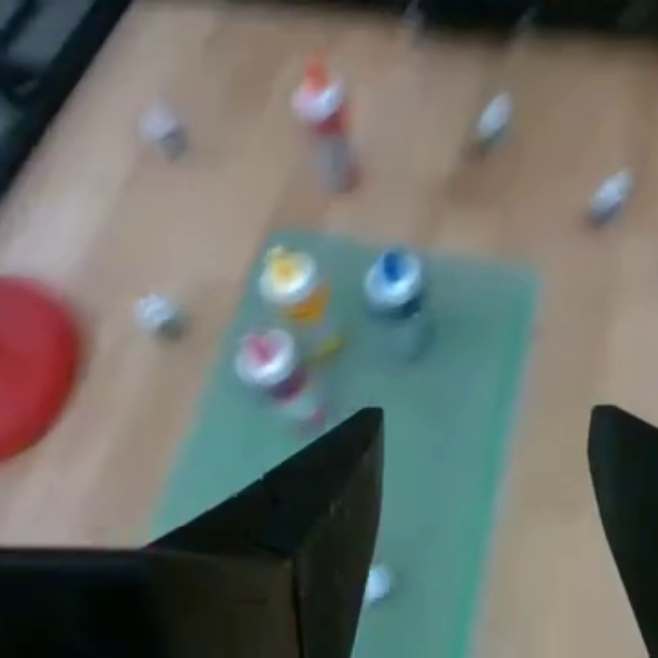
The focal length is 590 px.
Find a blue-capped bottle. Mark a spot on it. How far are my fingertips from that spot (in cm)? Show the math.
Where the fingertips would meet: pixel (473, 438), depth ≈ 11.0 cm
Blue-capped bottle: pixel (395, 280), depth ≈ 34.4 cm
Ahead = object depth − fingertip depth = 34.4 − 11.0 = 23.4 cm
Right of the fingertips ≈ -2.3 cm
Down from the fingertips ≈ -5.1 cm
Straight-line distance = √(ahead² + right² + down²) = √(23.4² + (-2.3)² + (-5.1)²) = 24.1 cm
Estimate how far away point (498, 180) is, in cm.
49.5
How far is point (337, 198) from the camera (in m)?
0.49
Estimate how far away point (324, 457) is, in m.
0.09
